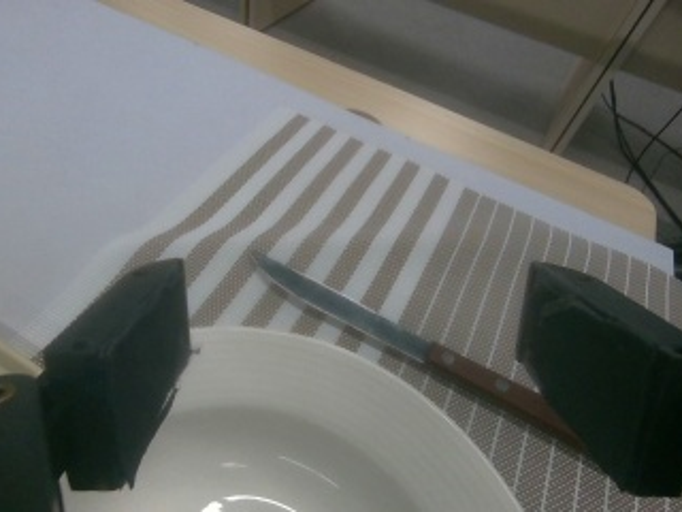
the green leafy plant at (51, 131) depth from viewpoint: Not in view
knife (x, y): (393, 338)
